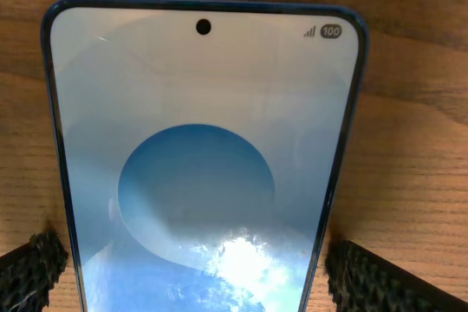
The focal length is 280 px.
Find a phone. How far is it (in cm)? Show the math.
Position in the image: (204, 87)
Opposite edges: (59, 156), (341, 156)
Size in pixels = 341 - 59 = 282 px
True size: about 7.5 cm
Distance = focal length * true size / size in pixels = 280 * 7.5 / 282 = 7.4 cm
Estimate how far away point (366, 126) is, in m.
0.079
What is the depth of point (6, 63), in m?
0.074
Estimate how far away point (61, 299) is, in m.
0.103
